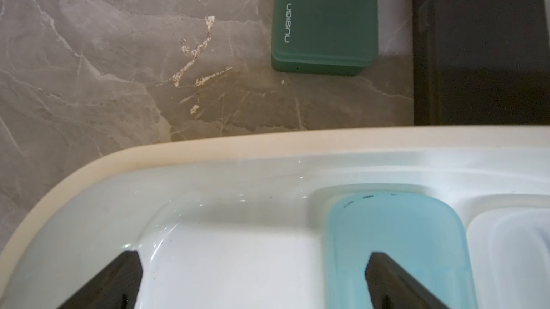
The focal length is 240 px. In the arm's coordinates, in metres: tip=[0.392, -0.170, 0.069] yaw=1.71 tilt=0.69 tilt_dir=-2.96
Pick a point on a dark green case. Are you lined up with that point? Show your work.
Dark green case: at (324, 27)
Where the gripper would land, going straight down: (254, 234)
Error right in the image ≈ 0.049 m
Error up in the image ≈ 0.125 m
Image right, in the arm's axes = (cos(yaw), sin(yaw)) = (cos(1.71), sin(1.71)) = (-0.139, 0.990)
Image up, in the arm's axes = (-sin(yaw), cos(yaw)) = (-0.990, -0.139)
Move = error right × image right + error up × image up = 0.049 × (-0.139, 0.990) + 0.125 × (-0.990, -0.139) = (-0.131, 0.031) m
New position = tip + move = (0.392, -0.170) + (-0.131, 0.031) = (0.261, -0.139) m
Length of the move = √((-0.131)² + 0.031²) = 0.135 m
Lined up (within 0.02 m)? 0.135 ≥ 0.02, so no
